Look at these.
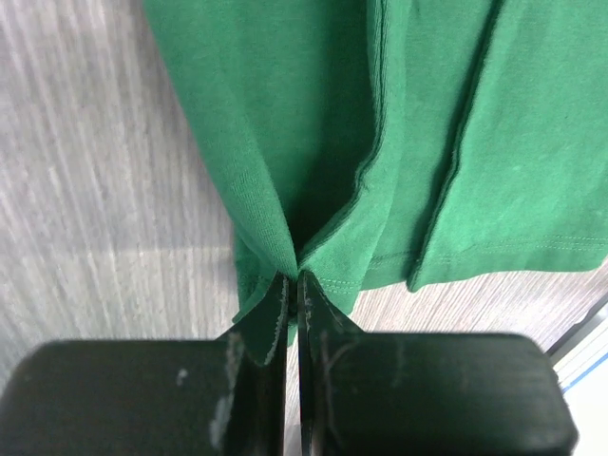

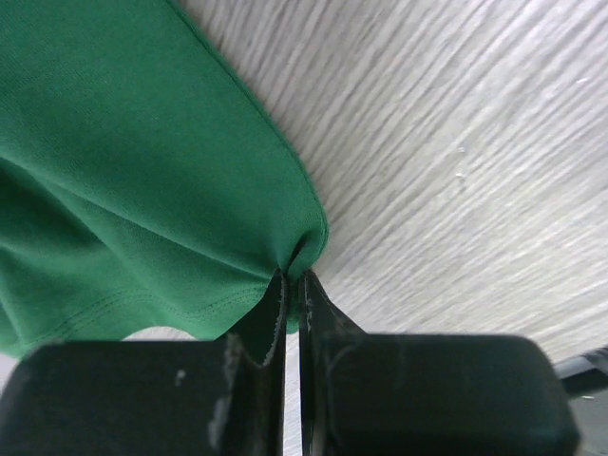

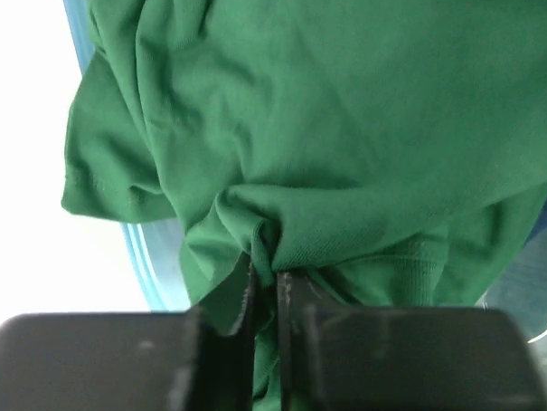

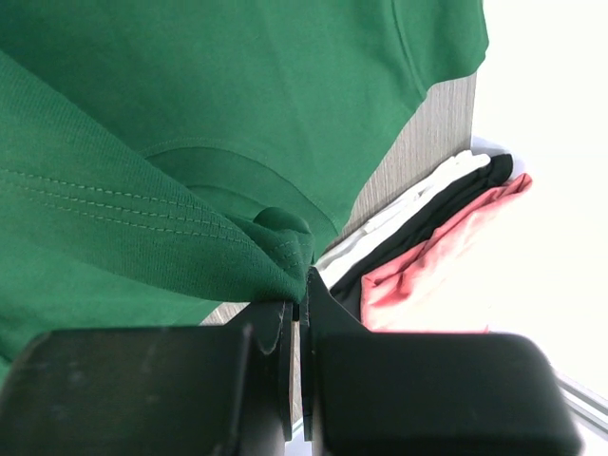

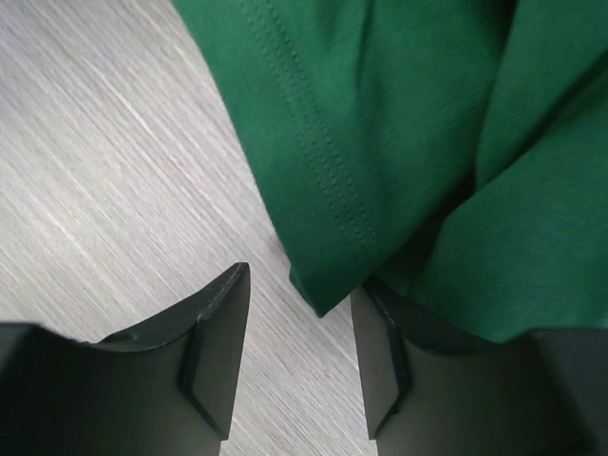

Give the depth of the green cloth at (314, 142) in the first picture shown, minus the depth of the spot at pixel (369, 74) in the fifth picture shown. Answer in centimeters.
3.7 cm
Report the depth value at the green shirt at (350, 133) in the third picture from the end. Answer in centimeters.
~12.5 cm
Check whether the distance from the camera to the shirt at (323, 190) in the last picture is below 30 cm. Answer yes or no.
yes
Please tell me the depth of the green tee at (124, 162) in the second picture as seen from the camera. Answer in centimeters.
~11.5 cm
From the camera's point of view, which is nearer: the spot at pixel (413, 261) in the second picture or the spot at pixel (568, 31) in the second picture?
the spot at pixel (568, 31) in the second picture
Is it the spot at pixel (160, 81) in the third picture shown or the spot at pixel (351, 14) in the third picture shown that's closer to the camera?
the spot at pixel (351, 14) in the third picture shown
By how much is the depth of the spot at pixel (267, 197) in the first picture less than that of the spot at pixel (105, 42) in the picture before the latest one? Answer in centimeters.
4.4 cm
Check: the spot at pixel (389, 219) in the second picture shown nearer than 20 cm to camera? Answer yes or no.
yes
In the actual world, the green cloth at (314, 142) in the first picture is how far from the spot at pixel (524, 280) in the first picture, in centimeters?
~18.9 cm
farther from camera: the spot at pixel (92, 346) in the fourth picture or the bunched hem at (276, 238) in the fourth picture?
the bunched hem at (276, 238) in the fourth picture
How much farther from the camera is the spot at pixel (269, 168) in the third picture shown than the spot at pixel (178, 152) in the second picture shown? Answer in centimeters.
2.5 cm
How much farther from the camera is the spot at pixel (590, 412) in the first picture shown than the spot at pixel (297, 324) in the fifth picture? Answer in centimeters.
31.5 cm
